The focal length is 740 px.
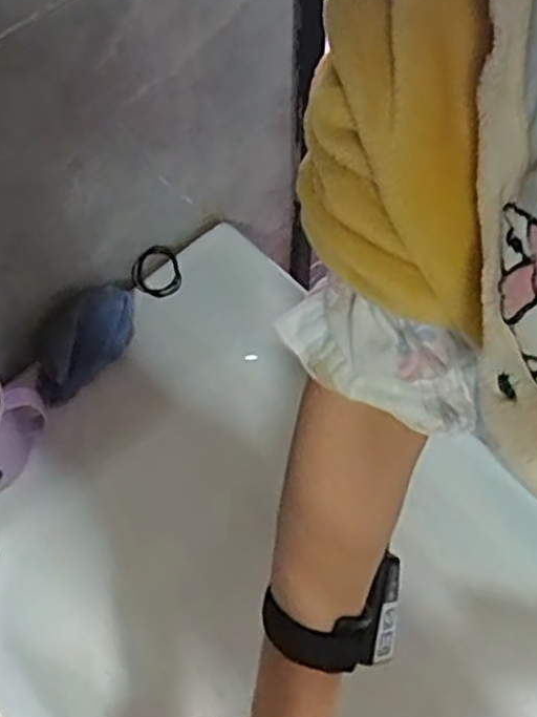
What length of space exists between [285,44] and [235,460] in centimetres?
36.5

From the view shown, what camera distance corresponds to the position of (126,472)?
2.056 ft

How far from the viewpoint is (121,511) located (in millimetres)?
632

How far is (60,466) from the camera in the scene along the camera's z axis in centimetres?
60.5

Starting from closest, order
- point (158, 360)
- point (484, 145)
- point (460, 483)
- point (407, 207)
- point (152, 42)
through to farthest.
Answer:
1. point (484, 145)
2. point (407, 207)
3. point (152, 42)
4. point (460, 483)
5. point (158, 360)

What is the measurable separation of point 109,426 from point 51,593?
138mm

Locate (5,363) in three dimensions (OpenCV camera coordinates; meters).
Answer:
(-0.221, 0.004, 0.616)

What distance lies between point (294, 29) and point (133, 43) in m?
0.169

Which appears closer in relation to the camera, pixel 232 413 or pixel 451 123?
pixel 451 123

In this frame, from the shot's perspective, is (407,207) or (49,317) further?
(49,317)

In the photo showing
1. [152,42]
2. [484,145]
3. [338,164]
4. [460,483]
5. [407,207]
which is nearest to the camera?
[484,145]

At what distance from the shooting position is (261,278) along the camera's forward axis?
66.9cm

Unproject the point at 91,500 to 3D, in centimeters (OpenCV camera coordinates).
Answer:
(-14.5, 11.5, 61.5)

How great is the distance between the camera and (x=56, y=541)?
60.4 centimetres

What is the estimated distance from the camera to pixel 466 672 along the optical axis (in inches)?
26.95

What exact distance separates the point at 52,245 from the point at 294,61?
0.262 meters

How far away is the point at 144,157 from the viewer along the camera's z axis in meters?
0.576

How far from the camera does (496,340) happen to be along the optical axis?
241mm

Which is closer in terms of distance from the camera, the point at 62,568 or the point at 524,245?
the point at 524,245

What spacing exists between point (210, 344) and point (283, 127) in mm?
222

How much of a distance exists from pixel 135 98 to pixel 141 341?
220 mm

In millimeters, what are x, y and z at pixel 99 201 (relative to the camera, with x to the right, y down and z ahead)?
(-134, -124, 570)

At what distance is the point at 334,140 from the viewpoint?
0.903 feet
